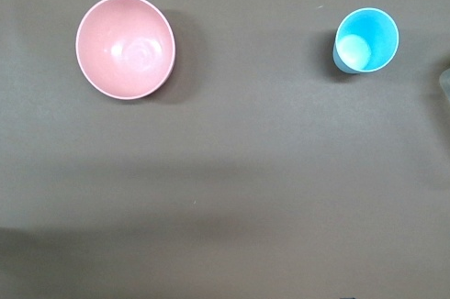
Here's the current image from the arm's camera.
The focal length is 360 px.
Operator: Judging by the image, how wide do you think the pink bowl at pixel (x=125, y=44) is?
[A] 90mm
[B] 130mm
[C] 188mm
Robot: B
